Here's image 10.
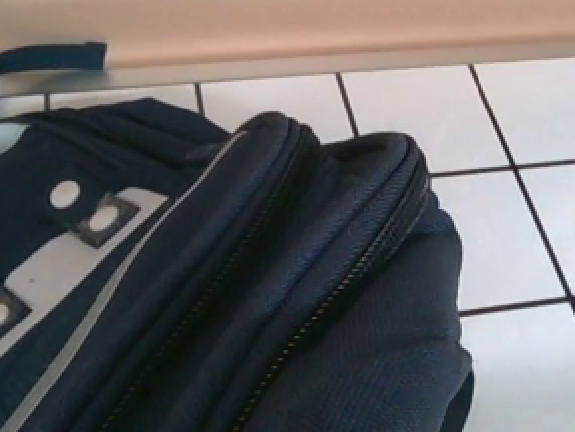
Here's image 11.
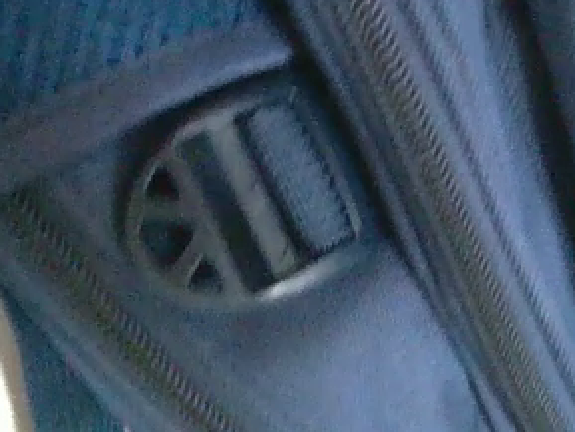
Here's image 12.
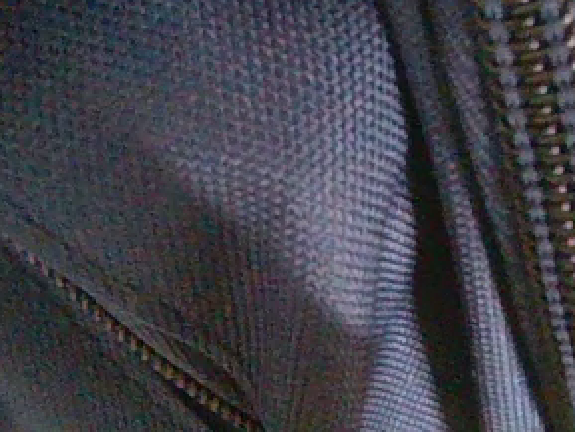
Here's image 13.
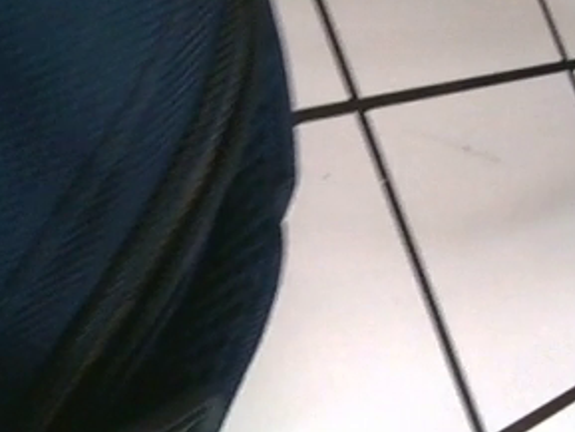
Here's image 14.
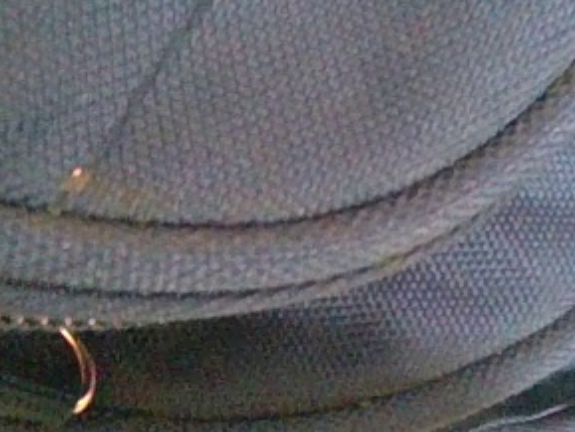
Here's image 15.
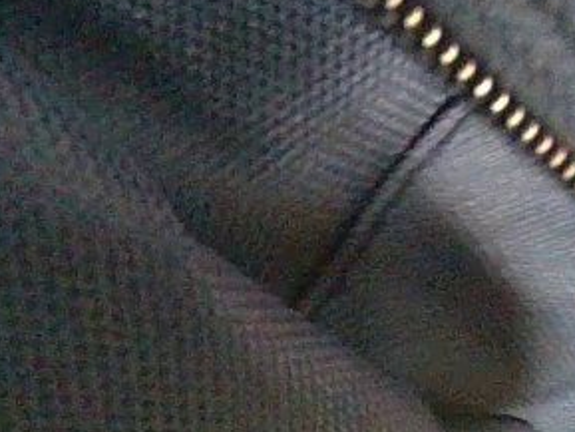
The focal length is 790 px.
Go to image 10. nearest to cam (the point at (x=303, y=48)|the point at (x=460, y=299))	point at (x=460, y=299)
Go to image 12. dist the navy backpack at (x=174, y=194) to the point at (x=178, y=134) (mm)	6
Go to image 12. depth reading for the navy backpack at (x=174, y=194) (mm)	71
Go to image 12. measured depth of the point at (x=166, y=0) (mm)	65
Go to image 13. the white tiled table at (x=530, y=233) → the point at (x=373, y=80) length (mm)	69
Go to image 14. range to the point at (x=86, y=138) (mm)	66
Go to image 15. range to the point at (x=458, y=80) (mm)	74
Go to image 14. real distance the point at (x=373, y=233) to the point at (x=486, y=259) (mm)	20
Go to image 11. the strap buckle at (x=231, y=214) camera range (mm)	120
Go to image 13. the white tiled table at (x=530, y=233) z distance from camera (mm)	242
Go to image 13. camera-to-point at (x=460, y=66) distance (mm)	247
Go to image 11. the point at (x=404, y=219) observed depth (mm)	130
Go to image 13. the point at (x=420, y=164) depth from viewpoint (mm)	227
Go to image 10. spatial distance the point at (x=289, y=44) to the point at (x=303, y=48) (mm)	11
